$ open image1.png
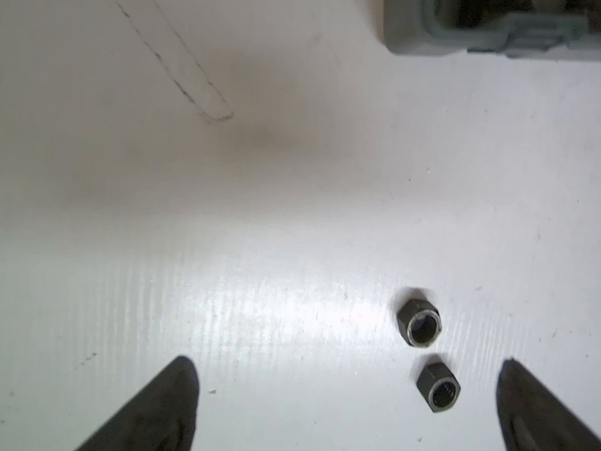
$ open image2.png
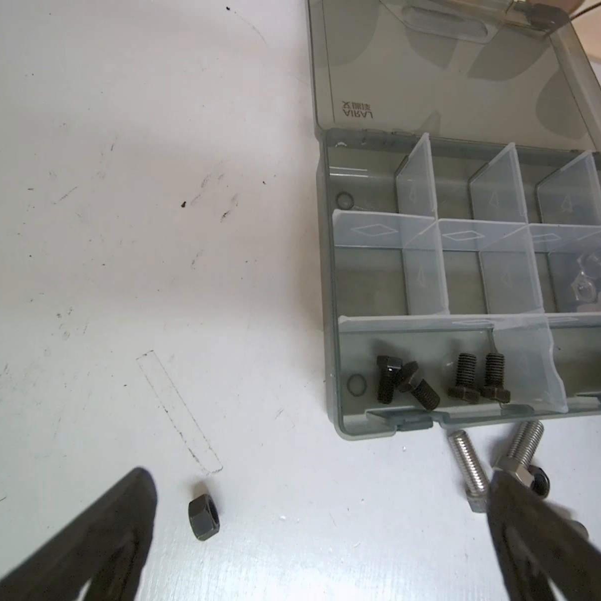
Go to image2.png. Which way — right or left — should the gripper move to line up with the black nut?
Left
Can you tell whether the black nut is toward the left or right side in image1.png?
Right
